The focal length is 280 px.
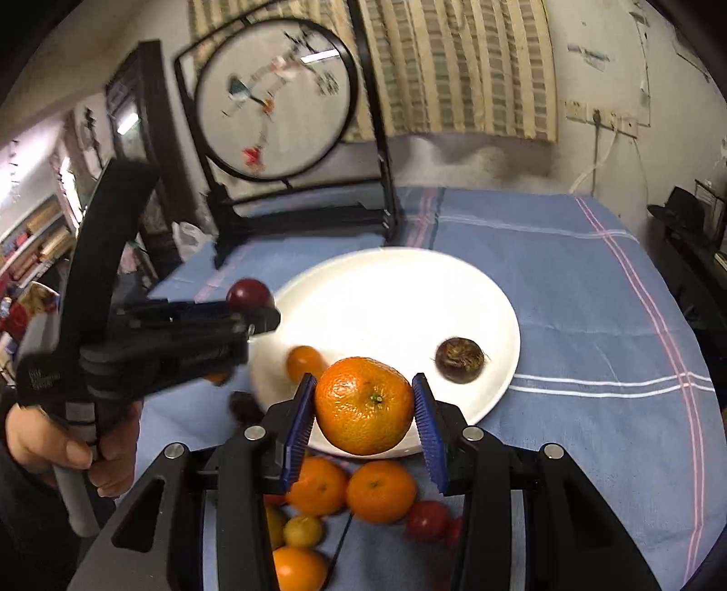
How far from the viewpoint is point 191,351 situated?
0.101 m

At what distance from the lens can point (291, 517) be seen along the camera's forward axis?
0.530ft

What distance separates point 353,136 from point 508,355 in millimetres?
896

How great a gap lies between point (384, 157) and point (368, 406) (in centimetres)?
35.8

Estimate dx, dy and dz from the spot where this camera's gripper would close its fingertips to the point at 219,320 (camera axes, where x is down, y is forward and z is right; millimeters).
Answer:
(-30, 6, -79)

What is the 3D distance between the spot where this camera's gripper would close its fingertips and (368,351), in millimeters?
139

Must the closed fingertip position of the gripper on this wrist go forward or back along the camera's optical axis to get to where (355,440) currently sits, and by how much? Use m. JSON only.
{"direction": "back", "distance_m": 0.030}

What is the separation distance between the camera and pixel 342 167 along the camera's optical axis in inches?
41.59

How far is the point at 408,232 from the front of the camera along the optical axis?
1.479ft

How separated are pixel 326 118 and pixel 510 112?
25.42 inches

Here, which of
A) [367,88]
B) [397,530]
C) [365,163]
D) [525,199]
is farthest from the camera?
[365,163]

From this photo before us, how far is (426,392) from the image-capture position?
10.2cm

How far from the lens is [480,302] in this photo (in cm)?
27.2

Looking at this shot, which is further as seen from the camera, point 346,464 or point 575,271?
point 575,271

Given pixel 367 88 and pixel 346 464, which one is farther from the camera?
pixel 367 88

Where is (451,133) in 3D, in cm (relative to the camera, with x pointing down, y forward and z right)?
(-64.5, 84.6, 31.7)

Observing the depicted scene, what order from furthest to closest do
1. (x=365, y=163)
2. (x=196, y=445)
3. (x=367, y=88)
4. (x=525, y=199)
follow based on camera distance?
(x=365, y=163) → (x=525, y=199) → (x=367, y=88) → (x=196, y=445)

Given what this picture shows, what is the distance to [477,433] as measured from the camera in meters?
0.073

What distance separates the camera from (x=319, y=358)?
0.772 ft

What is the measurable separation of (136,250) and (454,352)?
202.3 centimetres

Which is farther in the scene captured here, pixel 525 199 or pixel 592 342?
pixel 525 199

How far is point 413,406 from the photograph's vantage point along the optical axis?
0.111 metres

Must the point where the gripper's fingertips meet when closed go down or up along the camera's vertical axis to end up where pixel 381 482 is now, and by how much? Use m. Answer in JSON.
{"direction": "down", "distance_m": 0.068}

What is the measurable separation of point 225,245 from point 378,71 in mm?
749

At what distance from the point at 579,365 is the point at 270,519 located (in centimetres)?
28.9

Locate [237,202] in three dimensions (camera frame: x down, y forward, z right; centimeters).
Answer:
(-20.5, 47.4, -24.7)

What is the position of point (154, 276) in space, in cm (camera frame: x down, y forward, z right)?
(-23.4, 157.9, -151.1)
